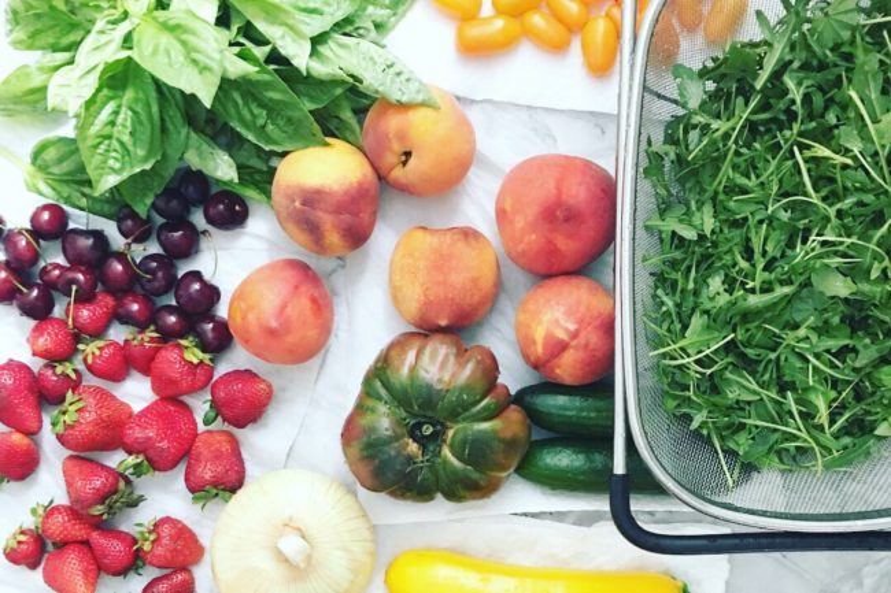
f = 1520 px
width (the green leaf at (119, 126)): 1.8 in
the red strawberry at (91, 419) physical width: 1.5 in
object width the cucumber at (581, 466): 1.2 in
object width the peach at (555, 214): 2.9 in
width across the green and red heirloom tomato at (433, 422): 4.1 in
